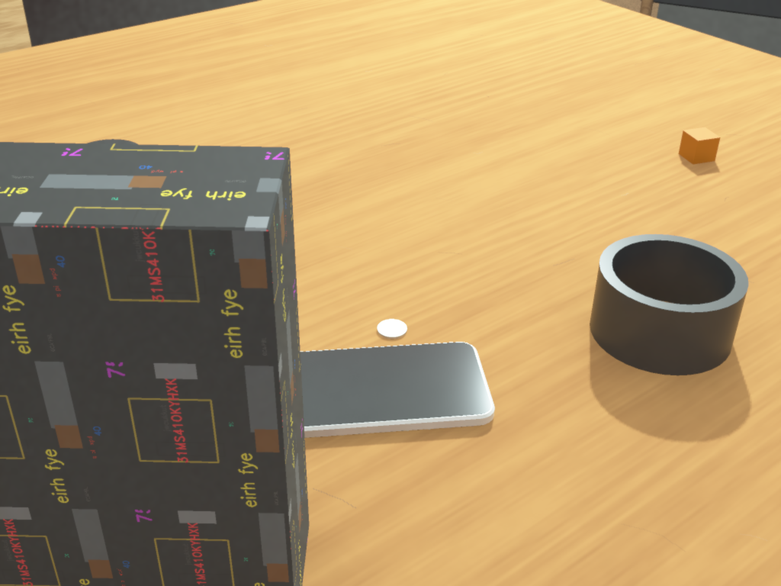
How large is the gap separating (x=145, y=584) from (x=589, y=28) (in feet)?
3.03

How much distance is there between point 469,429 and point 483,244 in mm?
209

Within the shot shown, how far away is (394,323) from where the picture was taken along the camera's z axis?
620mm

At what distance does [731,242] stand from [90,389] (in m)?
0.53

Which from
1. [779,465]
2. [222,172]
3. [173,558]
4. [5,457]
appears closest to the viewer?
[222,172]

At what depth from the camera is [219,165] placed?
13.55 inches

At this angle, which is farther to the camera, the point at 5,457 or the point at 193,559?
the point at 193,559

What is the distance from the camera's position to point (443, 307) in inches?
25.20

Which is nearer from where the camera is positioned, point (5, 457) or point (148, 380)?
point (148, 380)

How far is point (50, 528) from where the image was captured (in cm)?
38.8

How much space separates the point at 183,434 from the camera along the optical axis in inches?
14.07

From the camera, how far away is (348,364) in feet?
1.88

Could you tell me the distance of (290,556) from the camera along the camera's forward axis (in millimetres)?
395

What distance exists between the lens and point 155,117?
89.9 cm

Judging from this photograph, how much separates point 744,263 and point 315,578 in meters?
0.41

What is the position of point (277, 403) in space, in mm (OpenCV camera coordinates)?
(-42, 41, 348)

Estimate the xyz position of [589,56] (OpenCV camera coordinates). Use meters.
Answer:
(0.225, -0.267, 1.057)
